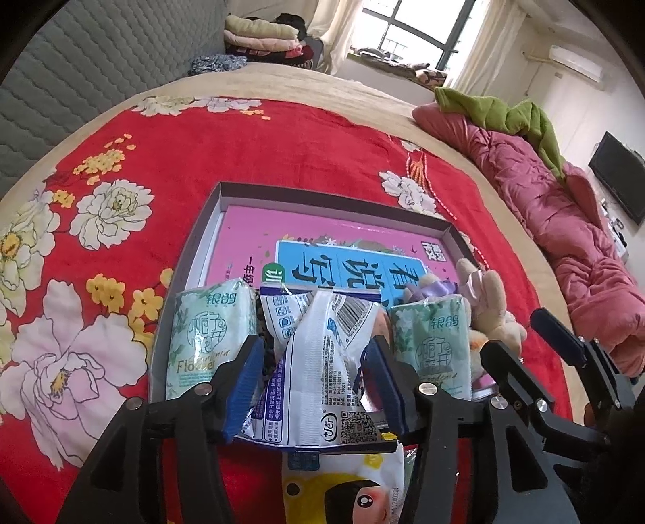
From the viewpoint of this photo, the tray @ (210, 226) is 222 millimetres away.
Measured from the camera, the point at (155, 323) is 152 millimetres away.
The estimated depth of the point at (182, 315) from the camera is 136 millimetres.
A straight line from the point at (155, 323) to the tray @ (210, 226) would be 109 millimetres long.
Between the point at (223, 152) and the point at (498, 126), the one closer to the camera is the point at (223, 152).
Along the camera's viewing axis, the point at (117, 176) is 219 millimetres out.
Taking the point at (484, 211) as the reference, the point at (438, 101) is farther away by 275 millimetres.
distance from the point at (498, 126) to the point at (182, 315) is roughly 1144 millimetres
